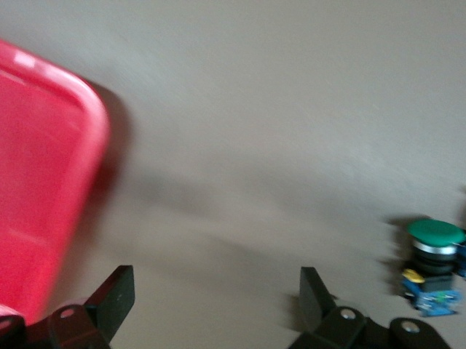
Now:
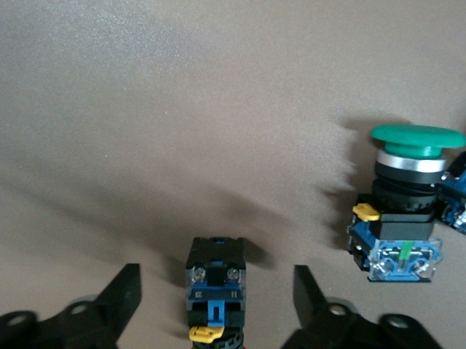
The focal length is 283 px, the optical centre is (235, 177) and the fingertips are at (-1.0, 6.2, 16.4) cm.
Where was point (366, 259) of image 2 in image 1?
[414, 302]
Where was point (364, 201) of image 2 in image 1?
[409, 267]
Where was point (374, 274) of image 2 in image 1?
[423, 312]
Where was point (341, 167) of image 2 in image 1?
[390, 246]
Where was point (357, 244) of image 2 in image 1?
[406, 292]
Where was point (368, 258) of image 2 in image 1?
[416, 302]
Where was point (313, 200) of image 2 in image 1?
[373, 266]
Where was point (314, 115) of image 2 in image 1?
[368, 218]
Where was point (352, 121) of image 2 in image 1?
[393, 220]
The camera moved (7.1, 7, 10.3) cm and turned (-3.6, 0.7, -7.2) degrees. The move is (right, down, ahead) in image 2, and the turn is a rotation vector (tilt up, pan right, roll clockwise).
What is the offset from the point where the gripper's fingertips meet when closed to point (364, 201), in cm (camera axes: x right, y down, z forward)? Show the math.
Same point in image 1: (409, 267)
Lens distortion: small
With the camera's turn undone = (409, 267) rotated by (3.6, -0.7, 7.2) degrees = (390, 267)
Shift in y = 267 - 201 = 66 px
Pixels from centre = 267 - 177 = 90 px
Depth = (focal length * move down - pixels from centre * move ahead) / shift = (283 * 7 - 90 * 10.3) / 66 = (1981 - 927) / 66 = 1054 / 66 = 16.0 cm
Right of the camera = (x - centre x) * depth / focal length = (364 - 235) * 16.0 / 283 = 7.3 cm
Down from the camera = (y - centre y) * depth / focal length = (201 - 177) * 16.0 / 283 = 1.4 cm
From the fingertips = (right, down, depth) - fingertips = (7.3, 1.4, 16.0) - (-1.0, 6.2, 16.4) = (8.3, -4.8, -0.4) cm
Between the fingers? no
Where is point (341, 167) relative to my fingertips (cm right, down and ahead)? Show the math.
Same point in image 1: (390, 246)
Lens distortion: small
With the camera's turn undone = (390, 246) rotated by (3.6, -0.7, 7.2) degrees = (375, 245)
Shift in y = 245 - 167 = 78 px
Pixels from centre = 245 - 177 = 68 px
Depth = (focal length * move down - pixels from centre * move ahead) / shift = (283 * 7 - 68 * 10.3) / 78 = (1981 - 700.4) / 78 = 1280.6 / 78 = 16.4 cm
Right of the camera = (x - centre x) * depth / focal length = (341 - 235) * 16.4 / 283 = 6.1 cm
Down from the camera = (y - centre y) * depth / focal length = (167 - 177) * 16.4 / 283 = -0.6 cm
From the fingertips = (right, down, depth) - fingertips = (6.1, -0.6, 16.4) - (-1.0, 6.2, 16.4) = (7.1, -6.8, 0.0) cm
Between the fingers? no
